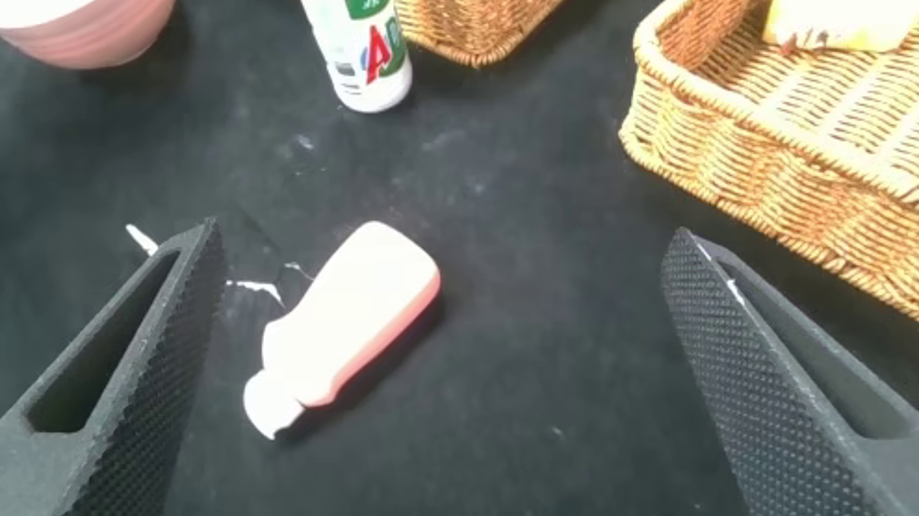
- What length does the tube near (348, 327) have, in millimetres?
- 116 millimetres
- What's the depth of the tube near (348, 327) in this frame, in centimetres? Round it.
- 29 centimetres
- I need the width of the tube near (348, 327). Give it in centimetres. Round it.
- 5 centimetres
